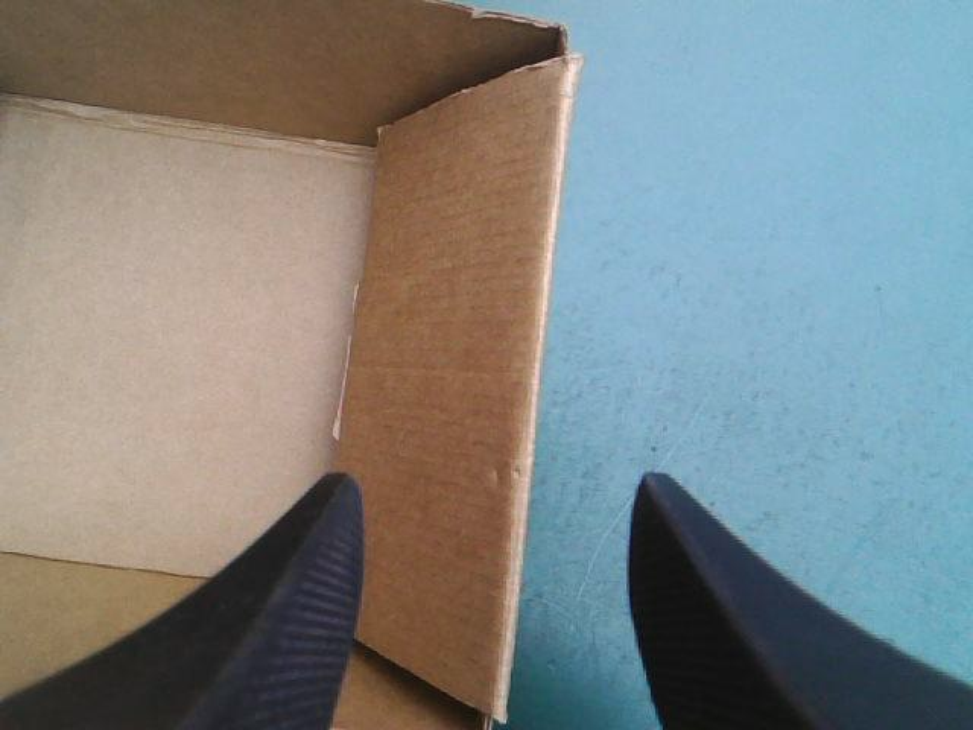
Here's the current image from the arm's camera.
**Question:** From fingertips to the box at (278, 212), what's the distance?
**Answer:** 215 millimeters

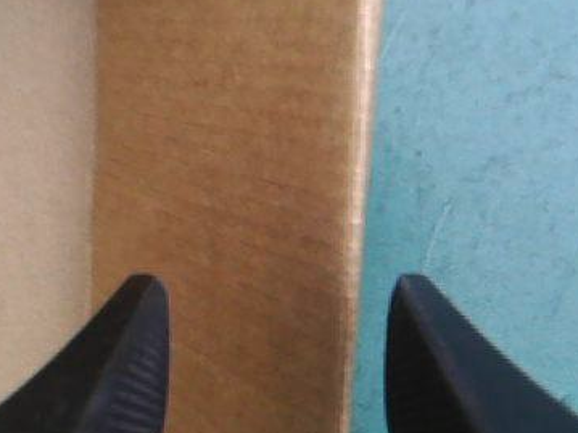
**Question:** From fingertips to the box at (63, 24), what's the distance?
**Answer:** 148 millimeters

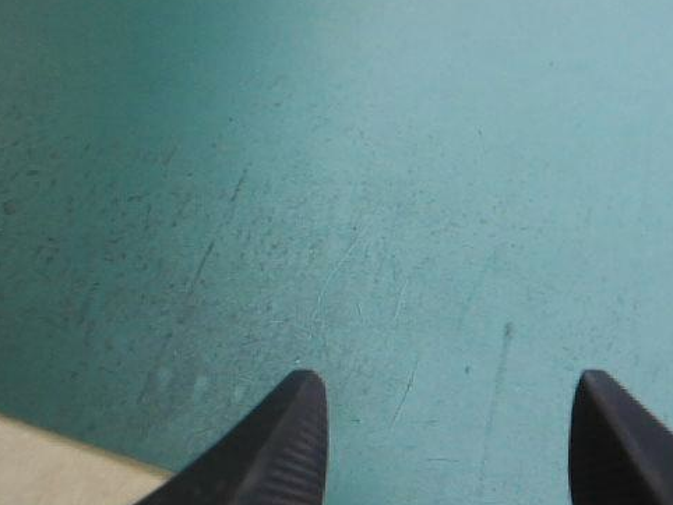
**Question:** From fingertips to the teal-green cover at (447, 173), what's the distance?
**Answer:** 363 millimeters

